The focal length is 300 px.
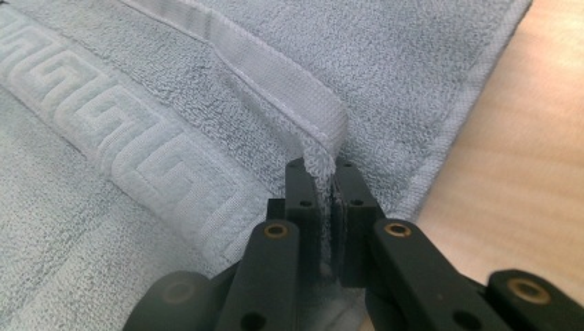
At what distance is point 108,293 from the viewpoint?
99 mm

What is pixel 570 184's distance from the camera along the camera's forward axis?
105mm

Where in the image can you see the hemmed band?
(276,76)

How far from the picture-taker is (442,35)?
13.2 centimetres

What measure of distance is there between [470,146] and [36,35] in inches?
10.34

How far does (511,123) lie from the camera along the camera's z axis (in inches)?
4.68

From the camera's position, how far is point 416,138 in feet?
0.332

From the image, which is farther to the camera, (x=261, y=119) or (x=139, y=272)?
(x=261, y=119)

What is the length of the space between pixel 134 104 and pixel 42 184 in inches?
2.23

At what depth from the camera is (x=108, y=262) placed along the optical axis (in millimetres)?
107

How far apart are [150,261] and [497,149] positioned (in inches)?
5.29

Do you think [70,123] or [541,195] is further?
[70,123]

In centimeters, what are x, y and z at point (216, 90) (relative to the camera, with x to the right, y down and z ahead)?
(-3.7, -3.8, 15.0)

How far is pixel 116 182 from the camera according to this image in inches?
5.01

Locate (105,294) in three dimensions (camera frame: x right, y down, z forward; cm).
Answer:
(-6.2, 4.3, 9.9)

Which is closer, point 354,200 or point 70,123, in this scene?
point 354,200

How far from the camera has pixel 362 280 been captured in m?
0.078

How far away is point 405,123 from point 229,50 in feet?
0.328
